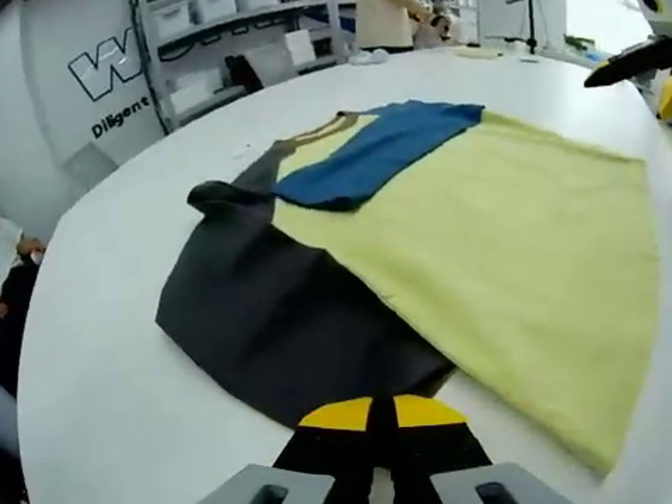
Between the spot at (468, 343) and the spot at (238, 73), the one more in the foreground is the spot at (468, 343).
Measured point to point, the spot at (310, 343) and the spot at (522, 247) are 147 mm apart.
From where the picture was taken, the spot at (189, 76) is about 1745 mm away.
